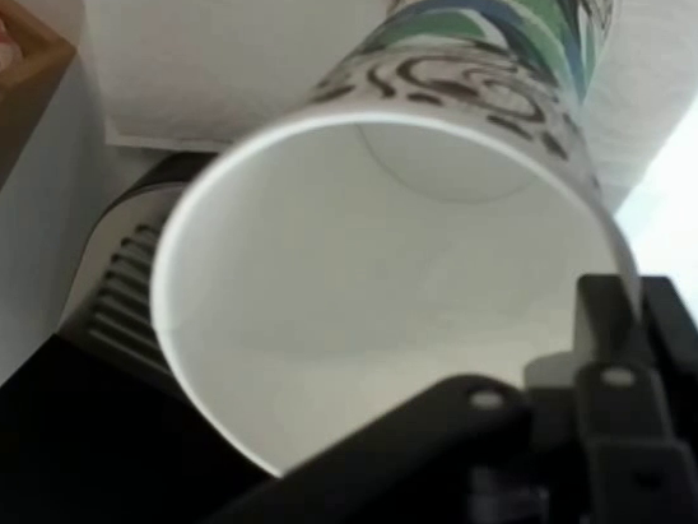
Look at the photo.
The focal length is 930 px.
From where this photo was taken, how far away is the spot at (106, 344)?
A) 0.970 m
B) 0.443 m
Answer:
B
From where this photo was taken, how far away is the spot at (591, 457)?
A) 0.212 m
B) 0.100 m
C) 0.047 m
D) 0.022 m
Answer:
B
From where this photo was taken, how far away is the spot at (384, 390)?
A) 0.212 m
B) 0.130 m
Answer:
A
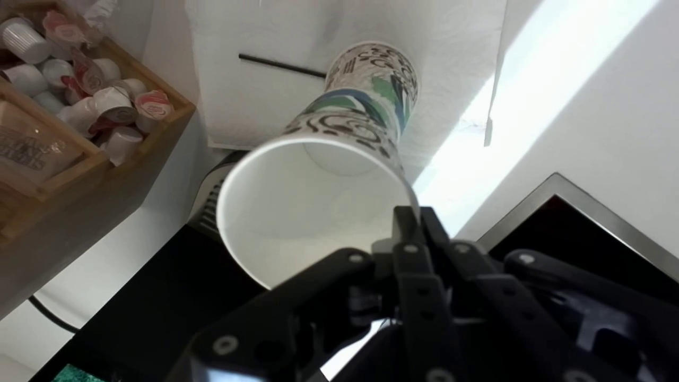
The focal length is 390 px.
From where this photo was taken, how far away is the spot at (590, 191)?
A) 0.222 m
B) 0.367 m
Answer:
B
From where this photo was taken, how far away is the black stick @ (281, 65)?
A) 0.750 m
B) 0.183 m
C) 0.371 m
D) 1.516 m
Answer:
C
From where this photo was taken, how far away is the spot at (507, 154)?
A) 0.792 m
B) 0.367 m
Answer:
B
